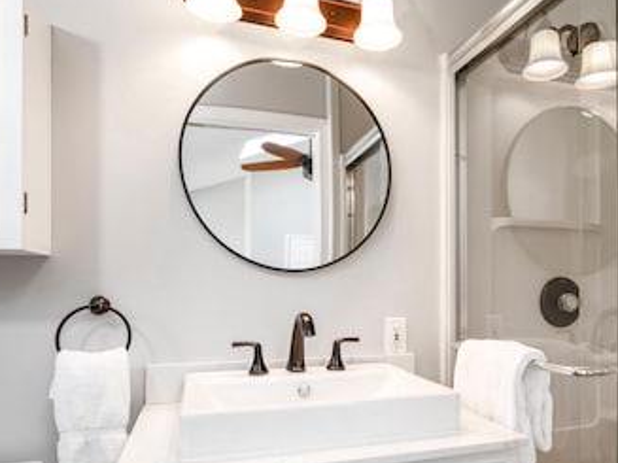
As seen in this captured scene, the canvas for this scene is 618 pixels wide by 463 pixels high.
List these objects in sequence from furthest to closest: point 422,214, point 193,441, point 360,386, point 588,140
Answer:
point 422,214, point 360,386, point 588,140, point 193,441

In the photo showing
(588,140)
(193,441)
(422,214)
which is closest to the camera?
(193,441)

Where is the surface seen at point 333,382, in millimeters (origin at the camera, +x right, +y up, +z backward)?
(74, -425, -1342)

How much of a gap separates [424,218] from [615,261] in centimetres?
67

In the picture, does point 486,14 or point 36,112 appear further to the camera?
point 486,14

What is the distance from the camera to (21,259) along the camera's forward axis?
53.9 inches

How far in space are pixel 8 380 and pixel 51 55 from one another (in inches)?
33.7

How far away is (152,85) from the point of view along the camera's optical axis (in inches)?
59.1

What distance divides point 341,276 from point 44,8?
1.07 metres

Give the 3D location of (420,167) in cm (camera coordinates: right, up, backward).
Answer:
(38, 21, -166)

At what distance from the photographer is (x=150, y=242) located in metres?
1.44

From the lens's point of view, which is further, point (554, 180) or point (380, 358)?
point (380, 358)

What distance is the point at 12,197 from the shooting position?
1.19 meters

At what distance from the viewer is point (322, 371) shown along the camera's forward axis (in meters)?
1.42

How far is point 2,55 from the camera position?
1.23 metres

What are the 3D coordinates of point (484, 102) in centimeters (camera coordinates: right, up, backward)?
(55, 39, -154)

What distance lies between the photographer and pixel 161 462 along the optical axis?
3.06 ft

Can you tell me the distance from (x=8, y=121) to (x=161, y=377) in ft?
2.31

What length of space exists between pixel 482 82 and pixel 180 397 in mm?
1303

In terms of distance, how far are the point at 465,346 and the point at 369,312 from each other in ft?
1.12

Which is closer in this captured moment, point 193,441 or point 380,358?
point 193,441

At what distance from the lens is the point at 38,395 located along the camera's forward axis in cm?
133

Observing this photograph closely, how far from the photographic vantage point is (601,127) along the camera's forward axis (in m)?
1.11
